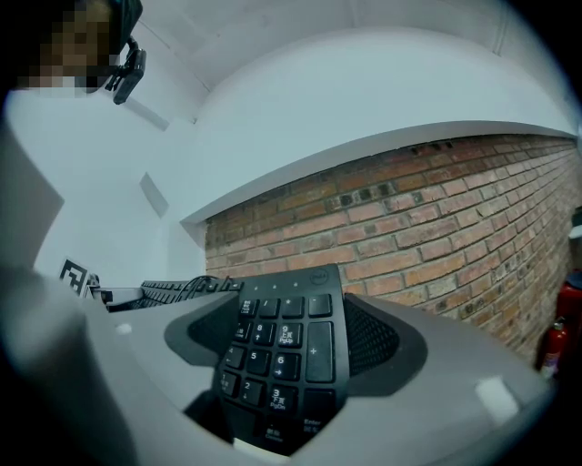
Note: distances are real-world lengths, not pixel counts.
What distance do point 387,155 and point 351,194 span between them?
0.704 ft

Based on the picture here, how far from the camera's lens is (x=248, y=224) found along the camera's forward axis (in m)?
0.581

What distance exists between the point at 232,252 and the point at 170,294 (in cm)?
48.3

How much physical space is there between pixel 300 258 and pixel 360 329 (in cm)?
40.2

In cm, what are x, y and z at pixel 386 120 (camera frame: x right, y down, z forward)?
(27.1, -30.9, 28.5)

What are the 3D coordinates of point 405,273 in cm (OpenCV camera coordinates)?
(33.3, 13.1, 32.4)

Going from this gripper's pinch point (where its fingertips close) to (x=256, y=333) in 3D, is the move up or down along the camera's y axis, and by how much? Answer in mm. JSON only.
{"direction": "down", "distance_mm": 19}

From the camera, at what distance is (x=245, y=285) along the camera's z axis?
10.7 cm

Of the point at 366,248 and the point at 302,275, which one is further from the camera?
the point at 366,248

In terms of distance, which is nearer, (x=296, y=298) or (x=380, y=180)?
(x=296, y=298)

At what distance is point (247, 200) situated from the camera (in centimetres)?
61.0

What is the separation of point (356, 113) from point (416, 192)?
31.4cm

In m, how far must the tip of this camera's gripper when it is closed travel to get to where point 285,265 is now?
0.379

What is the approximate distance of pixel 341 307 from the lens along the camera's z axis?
0.078 metres

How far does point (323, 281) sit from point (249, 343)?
68 millimetres

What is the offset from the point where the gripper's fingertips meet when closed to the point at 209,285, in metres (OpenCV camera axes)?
(-0.072, 0.002, 0.010)

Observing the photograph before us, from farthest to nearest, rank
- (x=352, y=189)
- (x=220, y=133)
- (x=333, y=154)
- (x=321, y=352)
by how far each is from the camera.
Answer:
(x=220, y=133) > (x=352, y=189) > (x=333, y=154) > (x=321, y=352)

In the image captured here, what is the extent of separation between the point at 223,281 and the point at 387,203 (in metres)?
0.477

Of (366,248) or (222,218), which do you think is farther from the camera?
(222,218)

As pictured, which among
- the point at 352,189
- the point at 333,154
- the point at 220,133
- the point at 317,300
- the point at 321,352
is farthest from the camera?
the point at 220,133

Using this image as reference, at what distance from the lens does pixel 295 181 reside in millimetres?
532

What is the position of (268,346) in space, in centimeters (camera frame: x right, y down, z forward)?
(-1.4, 7.5, 7.2)

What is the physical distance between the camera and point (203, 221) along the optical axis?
701 mm

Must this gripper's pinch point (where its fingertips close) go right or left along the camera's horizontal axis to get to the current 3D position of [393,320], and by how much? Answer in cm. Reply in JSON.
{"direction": "right", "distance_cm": 5.1}

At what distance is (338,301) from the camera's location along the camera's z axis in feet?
0.265

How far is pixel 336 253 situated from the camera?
0.419 m

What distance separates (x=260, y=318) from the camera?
8.8cm
